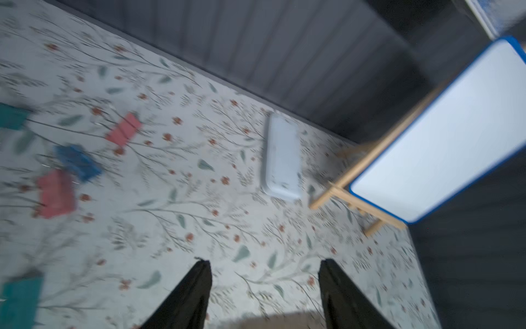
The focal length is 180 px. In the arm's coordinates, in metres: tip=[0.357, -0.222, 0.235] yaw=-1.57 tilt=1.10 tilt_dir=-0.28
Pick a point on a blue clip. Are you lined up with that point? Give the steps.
Blue clip: at (77, 162)
Where the gripper would land, going straight down: (189, 281)
Gap right in the picture: about -0.174 m
Gap up in the picture: about 0.129 m
Picture right, in the arm's axes = (cos(yaw), sin(yaw)) = (cos(-1.57), sin(-1.57)) = (0.001, -1.000)
Picture up, in the arm's axes = (-sin(yaw), cos(yaw)) = (1.000, 0.001)
Move = gap right * picture right + gap up * picture up = -0.174 * (0.001, -1.000) + 0.129 * (1.000, 0.001) = (0.129, 0.174) m
Goal = tip + move = (0.357, -0.222) + (0.129, 0.174) = (0.486, -0.048) m
Length of the move = sqrt(0.129^2 + 0.174^2) = 0.217 m
Lined up (within 0.02 m)? 0.217 >= 0.02, so no
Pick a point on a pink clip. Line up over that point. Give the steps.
Pink clip: at (123, 133)
Where the gripper would land, going straight down: (189, 281)
Gap right in the picture: about -0.140 m
Gap up in the picture: about 0.187 m
Picture right, in the arm's axes = (cos(yaw), sin(yaw)) = (cos(-1.57), sin(-1.57)) = (0.001, -1.000)
Picture up, in the arm's axes = (-sin(yaw), cos(yaw)) = (1.000, 0.001)
Move = gap right * picture right + gap up * picture up = -0.140 * (0.001, -1.000) + 0.187 * (1.000, 0.001) = (0.187, 0.140) m
Goal = tip + move = (0.357, -0.222) + (0.187, 0.140) = (0.544, -0.082) m
Length of the move = sqrt(0.187^2 + 0.140^2) = 0.234 m
Lined up to begin with (within 0.02 m)? 0.234 >= 0.02, so no
